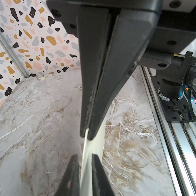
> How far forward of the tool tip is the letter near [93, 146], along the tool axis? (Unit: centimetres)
About 1.0 cm.
